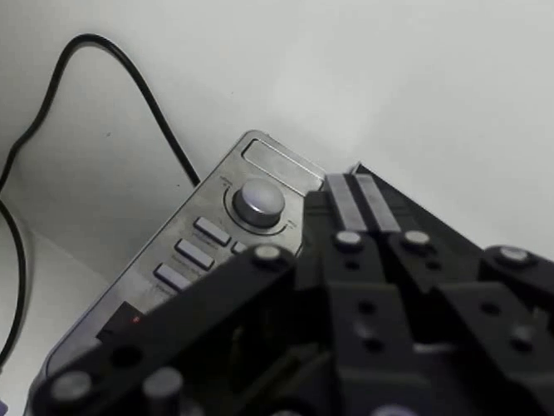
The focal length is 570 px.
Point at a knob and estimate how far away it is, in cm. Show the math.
Pixel: (258, 201)
Endpoints: (239, 189), (279, 216)
Span in the image = √((279 − 239)² + (216 − 189)²) = 48 px
True span ≈ 3.1 cm
Distance from the camera = focal length × true span / span in the image = 570 × 3.1 / 48 = 36.8 cm
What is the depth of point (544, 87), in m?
0.343
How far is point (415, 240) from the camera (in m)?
0.129
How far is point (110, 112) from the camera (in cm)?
51.2
